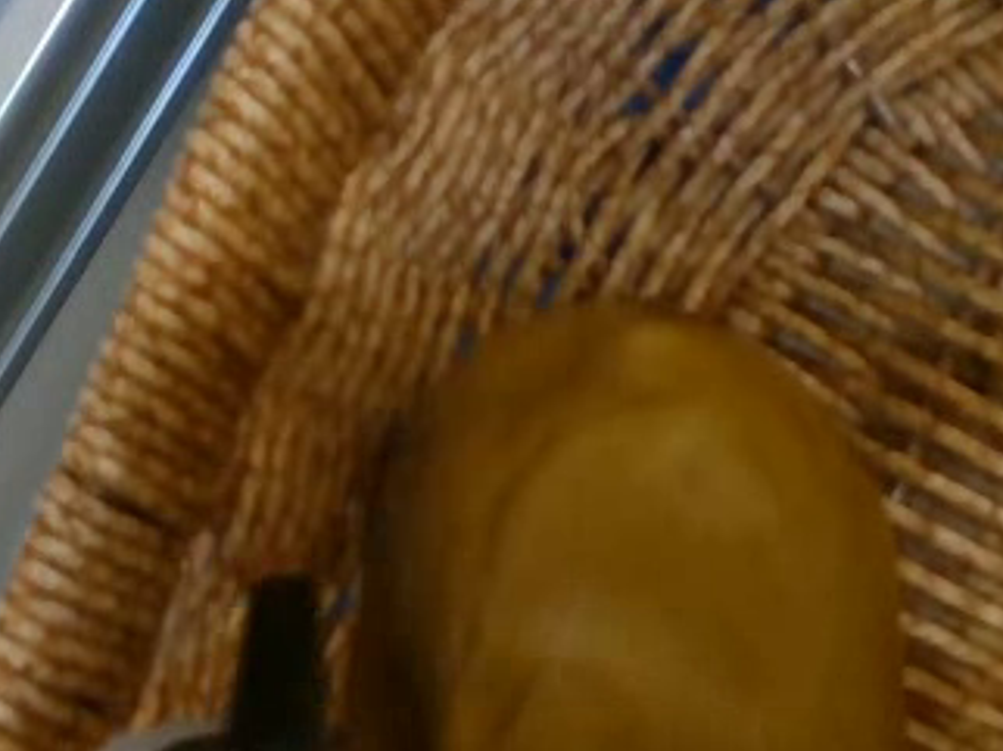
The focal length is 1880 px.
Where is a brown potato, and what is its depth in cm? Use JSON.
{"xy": [627, 634], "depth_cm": 17.6}
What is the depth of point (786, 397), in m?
0.191
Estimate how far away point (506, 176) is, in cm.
21.9
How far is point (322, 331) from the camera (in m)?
0.208
